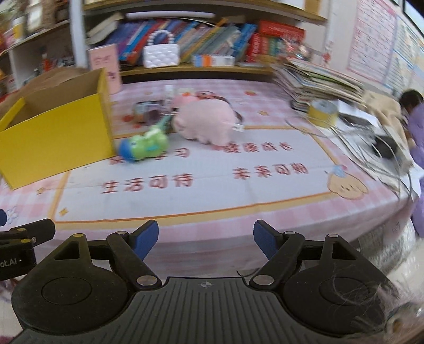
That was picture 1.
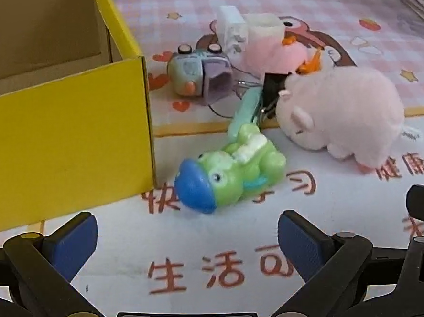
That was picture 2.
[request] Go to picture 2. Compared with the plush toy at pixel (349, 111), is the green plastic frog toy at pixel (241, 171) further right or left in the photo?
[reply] Left
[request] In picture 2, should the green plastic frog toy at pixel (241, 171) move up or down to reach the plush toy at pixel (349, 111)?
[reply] Up
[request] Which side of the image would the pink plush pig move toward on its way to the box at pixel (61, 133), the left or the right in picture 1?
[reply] Left
